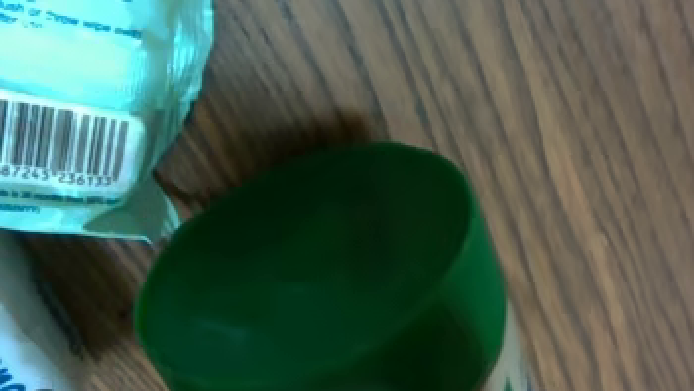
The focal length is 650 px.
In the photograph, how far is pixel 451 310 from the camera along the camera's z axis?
0.340 feet

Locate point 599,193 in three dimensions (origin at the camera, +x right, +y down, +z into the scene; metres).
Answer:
(0.068, -0.001, 0.180)

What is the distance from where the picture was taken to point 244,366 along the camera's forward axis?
0.102 metres

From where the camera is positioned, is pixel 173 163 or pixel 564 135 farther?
pixel 564 135

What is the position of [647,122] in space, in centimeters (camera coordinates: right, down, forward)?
(7.8, -1.9, 17.4)

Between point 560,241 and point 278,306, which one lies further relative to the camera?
point 560,241

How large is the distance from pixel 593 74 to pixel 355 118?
62 millimetres

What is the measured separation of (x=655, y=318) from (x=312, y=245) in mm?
141

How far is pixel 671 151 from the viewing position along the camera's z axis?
0.181 metres

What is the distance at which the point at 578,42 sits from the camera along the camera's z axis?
0.158m

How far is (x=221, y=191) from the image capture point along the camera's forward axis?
147mm

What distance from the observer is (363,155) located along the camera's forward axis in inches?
5.25

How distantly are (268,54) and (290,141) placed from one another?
21 millimetres

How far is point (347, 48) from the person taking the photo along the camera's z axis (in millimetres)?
141

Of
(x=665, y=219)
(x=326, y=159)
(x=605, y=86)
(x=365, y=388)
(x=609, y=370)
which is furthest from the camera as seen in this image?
(x=609, y=370)

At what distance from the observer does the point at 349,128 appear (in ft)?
0.492

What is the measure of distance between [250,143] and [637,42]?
3.86 inches

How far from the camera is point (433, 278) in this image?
104mm

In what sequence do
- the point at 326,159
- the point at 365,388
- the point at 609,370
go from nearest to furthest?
the point at 365,388
the point at 326,159
the point at 609,370

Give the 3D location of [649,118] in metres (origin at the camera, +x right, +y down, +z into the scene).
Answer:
(0.079, -0.020, 0.174)

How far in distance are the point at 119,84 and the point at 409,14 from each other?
0.065 metres

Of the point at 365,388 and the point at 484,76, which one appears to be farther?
the point at 484,76
